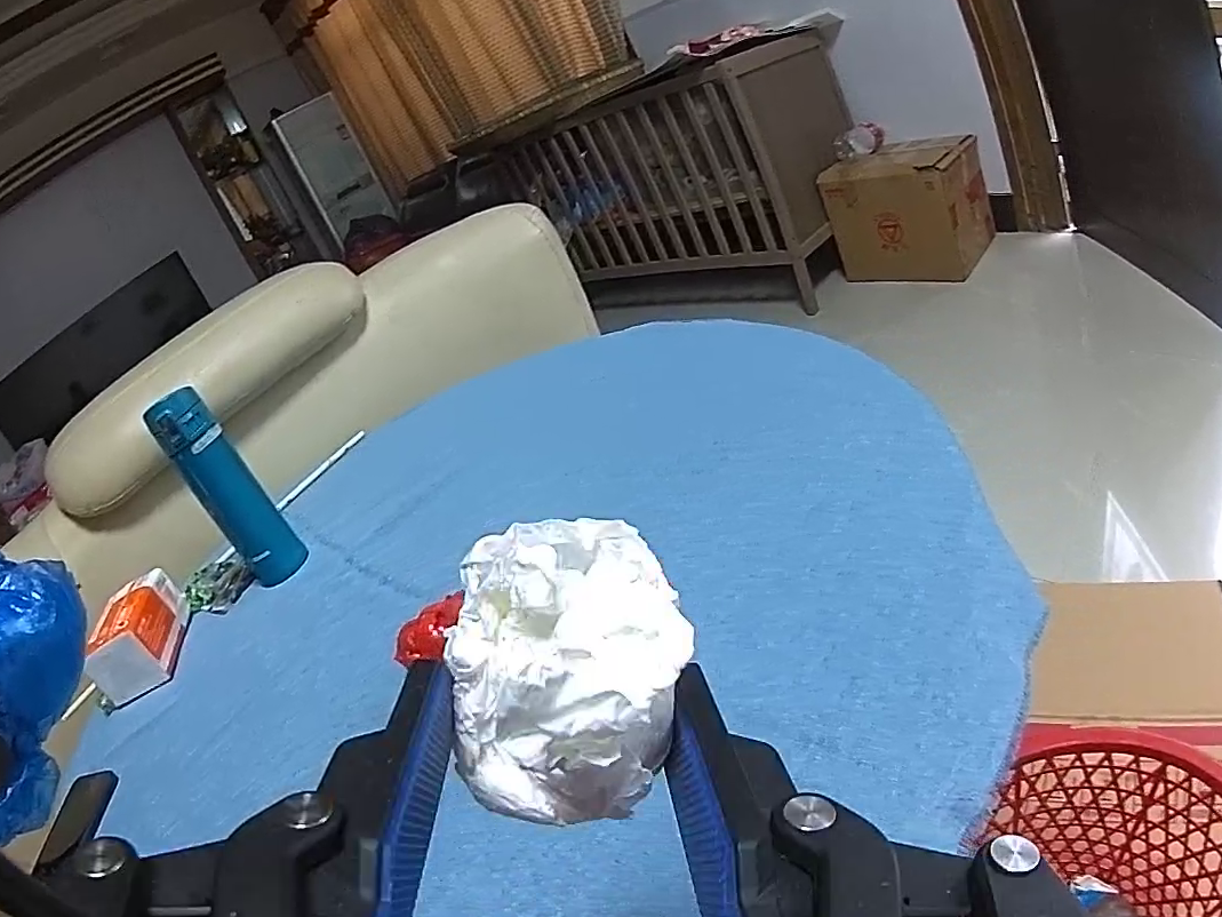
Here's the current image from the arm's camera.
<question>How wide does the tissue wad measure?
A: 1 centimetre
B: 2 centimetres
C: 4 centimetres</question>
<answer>C</answer>
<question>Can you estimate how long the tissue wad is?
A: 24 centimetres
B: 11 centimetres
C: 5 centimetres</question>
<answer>C</answer>
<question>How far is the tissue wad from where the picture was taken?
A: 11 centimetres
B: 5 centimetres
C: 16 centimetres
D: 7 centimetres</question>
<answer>A</answer>
